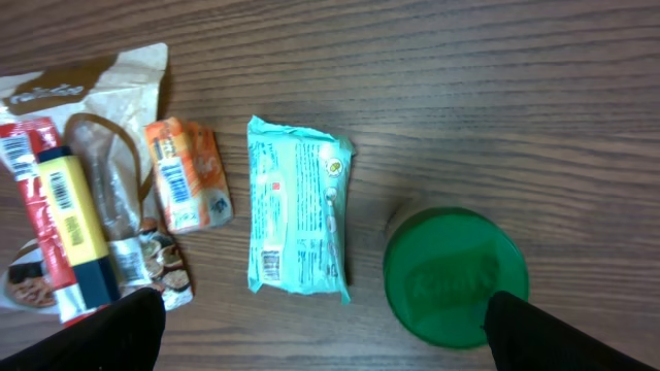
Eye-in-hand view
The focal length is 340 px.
**Length of the orange packet? Measure in inches. Number only.**
2.9

